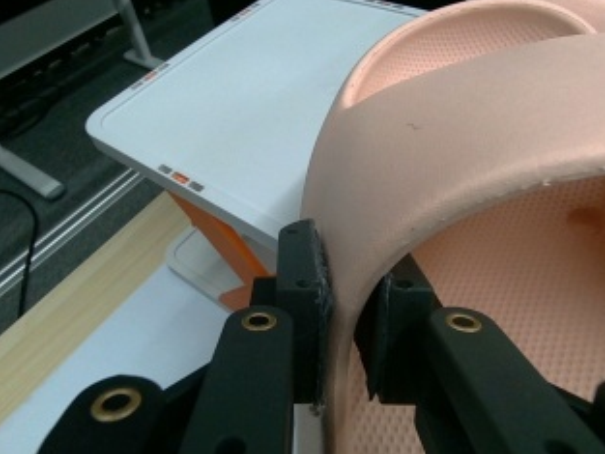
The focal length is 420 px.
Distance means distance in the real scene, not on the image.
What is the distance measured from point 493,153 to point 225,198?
0.559 feet

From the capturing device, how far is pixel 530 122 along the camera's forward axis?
0.254ft

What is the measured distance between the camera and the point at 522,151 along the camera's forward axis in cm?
7.3

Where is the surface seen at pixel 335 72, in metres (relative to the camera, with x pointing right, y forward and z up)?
(0.023, 0.296, 0.109)

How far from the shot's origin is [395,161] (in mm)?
87

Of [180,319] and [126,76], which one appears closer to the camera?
[180,319]

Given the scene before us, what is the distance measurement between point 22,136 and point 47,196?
1.430ft

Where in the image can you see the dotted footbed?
[553,284]

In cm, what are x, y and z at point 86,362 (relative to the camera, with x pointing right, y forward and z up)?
(-18.6, 35.7, -11.6)

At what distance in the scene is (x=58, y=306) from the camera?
1.370 ft

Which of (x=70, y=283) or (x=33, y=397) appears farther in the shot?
(x=70, y=283)

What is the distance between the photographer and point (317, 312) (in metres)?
0.079

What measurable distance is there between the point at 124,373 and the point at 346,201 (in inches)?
13.19

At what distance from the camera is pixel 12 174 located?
149.3 centimetres

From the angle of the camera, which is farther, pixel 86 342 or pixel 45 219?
pixel 45 219

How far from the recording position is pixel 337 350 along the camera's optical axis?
8.6 centimetres

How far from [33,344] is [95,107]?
5.255ft

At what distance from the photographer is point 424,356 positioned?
0.076 metres
